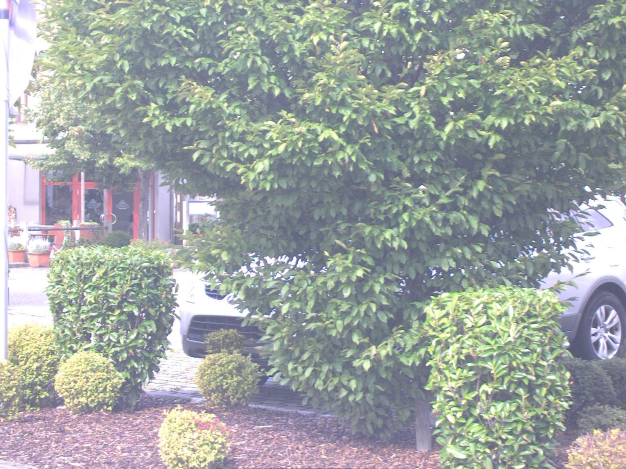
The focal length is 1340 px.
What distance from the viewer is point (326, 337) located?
6.77m

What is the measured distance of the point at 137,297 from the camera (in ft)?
30.6

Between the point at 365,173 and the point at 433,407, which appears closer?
the point at 365,173

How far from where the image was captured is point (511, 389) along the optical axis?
6.14 metres

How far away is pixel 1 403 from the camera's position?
8.87 m

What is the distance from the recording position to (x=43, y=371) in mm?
10133

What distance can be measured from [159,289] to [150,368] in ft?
1.89

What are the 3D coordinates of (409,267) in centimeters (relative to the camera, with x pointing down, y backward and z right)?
(16, -653, 47)

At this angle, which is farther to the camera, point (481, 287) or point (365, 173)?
point (481, 287)

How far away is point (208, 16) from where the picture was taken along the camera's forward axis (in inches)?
241

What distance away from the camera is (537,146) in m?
6.36

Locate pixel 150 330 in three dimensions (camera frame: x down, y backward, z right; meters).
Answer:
(0.68, -9.48, -1.15)

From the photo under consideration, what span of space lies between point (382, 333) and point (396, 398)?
0.44m

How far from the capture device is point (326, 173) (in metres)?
6.07

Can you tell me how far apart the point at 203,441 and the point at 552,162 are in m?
2.30

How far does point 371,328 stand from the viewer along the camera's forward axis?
6589 millimetres

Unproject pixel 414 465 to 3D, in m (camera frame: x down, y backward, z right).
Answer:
(1.20, -7.05, 0.54)

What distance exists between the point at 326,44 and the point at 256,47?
322mm

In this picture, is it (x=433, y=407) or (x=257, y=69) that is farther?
(x=433, y=407)

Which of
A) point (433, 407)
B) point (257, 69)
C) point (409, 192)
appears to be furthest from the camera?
point (433, 407)

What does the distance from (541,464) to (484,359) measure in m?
0.57

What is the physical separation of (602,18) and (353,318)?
187 centimetres

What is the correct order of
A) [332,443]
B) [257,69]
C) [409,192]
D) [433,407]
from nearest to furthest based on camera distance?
[257,69] < [409,192] < [433,407] < [332,443]
